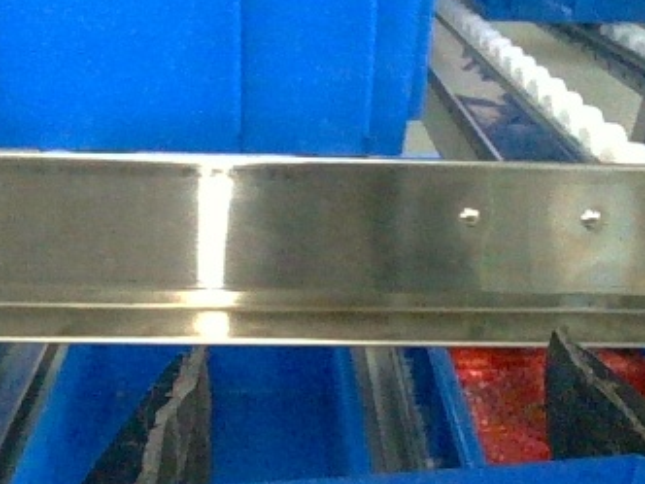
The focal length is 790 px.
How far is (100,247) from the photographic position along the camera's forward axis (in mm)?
358

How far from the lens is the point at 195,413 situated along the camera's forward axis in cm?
8.2

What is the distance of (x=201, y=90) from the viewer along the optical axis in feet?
1.260

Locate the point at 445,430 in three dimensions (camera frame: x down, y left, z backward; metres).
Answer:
(0.200, -0.130, -0.846)

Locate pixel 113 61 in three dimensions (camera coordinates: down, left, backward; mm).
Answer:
(-88, 101, -375)

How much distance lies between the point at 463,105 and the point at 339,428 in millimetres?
427

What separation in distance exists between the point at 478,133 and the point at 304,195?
0.210 m

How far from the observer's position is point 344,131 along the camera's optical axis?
0.400 meters

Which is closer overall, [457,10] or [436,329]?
[436,329]

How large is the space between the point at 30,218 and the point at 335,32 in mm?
165

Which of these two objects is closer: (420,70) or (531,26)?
(420,70)

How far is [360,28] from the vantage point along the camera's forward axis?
14.66 inches

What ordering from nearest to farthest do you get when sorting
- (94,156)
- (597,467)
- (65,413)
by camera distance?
(597,467)
(94,156)
(65,413)

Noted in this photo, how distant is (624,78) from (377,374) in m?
0.506

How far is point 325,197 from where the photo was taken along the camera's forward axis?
35.0cm

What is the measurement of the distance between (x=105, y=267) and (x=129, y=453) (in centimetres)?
29.9

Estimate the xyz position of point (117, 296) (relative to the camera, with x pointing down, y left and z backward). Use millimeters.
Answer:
(26, 97, -371)

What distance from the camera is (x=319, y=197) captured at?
0.350m

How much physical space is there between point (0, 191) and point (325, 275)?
0.150 meters

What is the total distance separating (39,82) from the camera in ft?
1.243

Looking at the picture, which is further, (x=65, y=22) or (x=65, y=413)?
(x=65, y=413)

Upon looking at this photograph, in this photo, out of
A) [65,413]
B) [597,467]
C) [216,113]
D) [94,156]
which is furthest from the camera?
[65,413]

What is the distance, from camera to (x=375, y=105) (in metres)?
0.395
